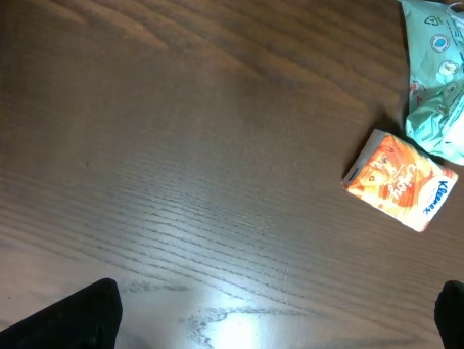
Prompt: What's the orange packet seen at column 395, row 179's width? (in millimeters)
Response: I'd estimate 50 mm.

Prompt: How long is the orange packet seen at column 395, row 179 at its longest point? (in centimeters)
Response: I'd say 7 cm.

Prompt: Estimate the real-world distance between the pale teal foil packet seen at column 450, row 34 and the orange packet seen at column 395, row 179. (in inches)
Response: Approximately 4 in.

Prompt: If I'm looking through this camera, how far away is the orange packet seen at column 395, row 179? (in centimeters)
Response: Looks like 25 cm.

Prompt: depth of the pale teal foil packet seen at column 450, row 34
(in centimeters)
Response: Roughly 23 cm.

